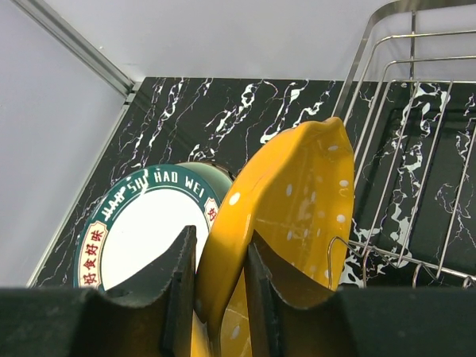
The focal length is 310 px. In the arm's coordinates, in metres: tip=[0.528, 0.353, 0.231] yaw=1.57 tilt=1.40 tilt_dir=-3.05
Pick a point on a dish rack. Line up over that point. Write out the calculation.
Dish rack: pixel (400, 157)
Where the gripper would land: (323, 302)
Error right in the image ~ 0.108 m
Error up in the image ~ 0.140 m
Image right, in the arm's axes = (cos(yaw), sin(yaw)) = (cos(1.57), sin(1.57)) = (0.001, 1.000)
Image up, in the arm's axes = (-sin(yaw), cos(yaw)) = (-1.000, 0.001)
Move = error right * image right + error up * image up = 0.108 * (0.001, 1.000) + 0.140 * (-1.000, 0.001) = (-0.140, 0.108) m
New position = tip + move = (0.528, 0.353) + (-0.140, 0.108) = (0.388, 0.461) m
Distance to move = sqrt((-0.140)**2 + 0.108**2) = 0.177 m
Lined up already (within 0.02 m)? 0.177 >= 0.02, so no
